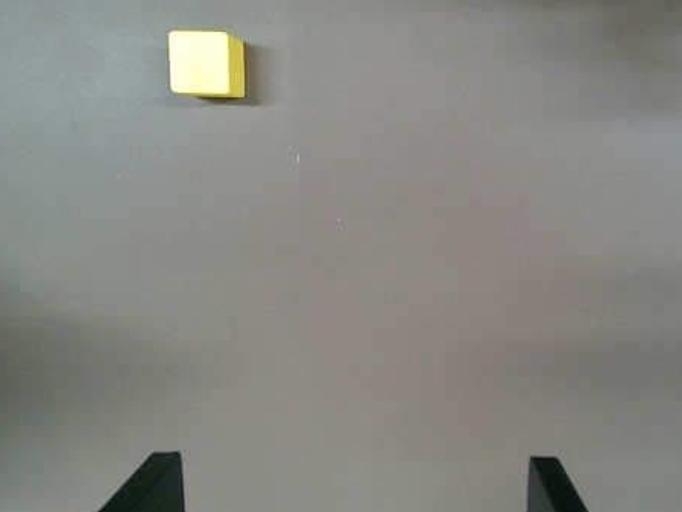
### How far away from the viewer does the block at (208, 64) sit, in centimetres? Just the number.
50.0

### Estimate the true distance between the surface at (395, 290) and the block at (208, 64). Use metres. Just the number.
0.260

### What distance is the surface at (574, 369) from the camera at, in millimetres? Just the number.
560

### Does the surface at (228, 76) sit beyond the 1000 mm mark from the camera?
no

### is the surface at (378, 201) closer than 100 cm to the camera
yes

